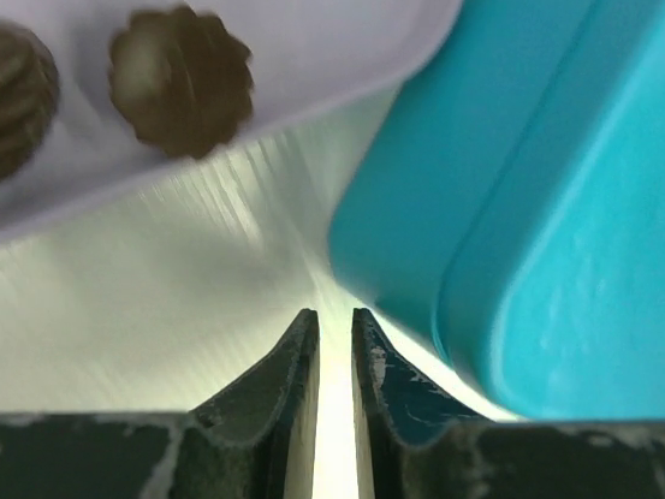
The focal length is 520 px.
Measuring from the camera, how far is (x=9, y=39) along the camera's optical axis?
94 mm

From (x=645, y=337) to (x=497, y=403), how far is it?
0.051m

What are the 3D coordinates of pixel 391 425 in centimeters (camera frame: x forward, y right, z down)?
(6.8, 0.8, 2.3)

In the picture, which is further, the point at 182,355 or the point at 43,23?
the point at 182,355

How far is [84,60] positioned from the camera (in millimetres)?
111

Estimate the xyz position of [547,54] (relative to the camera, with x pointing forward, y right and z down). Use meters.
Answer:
(0.113, 0.047, -0.043)

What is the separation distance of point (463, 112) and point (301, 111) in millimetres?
40

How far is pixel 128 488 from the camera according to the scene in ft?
0.102

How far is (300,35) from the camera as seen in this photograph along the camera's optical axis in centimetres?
13.1

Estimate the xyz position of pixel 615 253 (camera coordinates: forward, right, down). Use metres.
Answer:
(0.115, 0.064, 0.001)

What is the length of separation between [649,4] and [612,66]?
0.045 ft

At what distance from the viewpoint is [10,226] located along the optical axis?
10.7 centimetres

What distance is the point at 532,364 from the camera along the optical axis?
0.113 m

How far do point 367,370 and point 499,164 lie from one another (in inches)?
2.11

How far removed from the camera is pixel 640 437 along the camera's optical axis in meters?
0.033

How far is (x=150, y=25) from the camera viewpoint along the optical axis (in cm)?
9.9

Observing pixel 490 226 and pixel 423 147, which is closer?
pixel 490 226

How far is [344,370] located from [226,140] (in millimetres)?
94

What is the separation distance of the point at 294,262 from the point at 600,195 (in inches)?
3.27

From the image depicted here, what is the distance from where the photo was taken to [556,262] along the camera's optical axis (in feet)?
0.347

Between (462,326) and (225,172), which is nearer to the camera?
(462,326)
